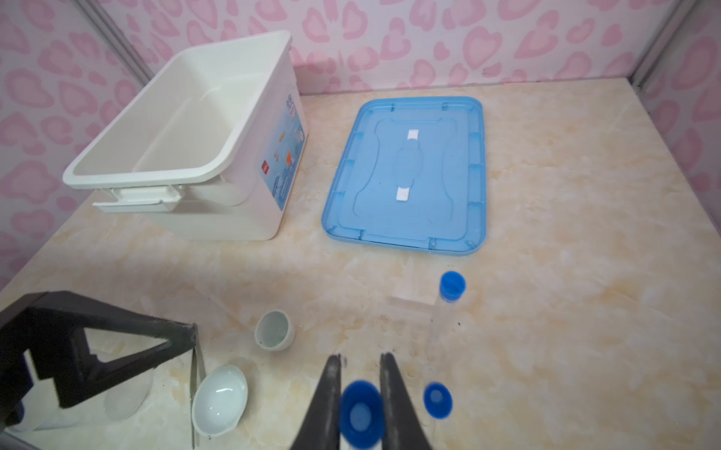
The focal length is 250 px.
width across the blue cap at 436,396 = 15 millimetres
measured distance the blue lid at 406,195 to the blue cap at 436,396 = 304 millimetres
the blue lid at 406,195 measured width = 252 millimetres
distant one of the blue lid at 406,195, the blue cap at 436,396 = The blue lid
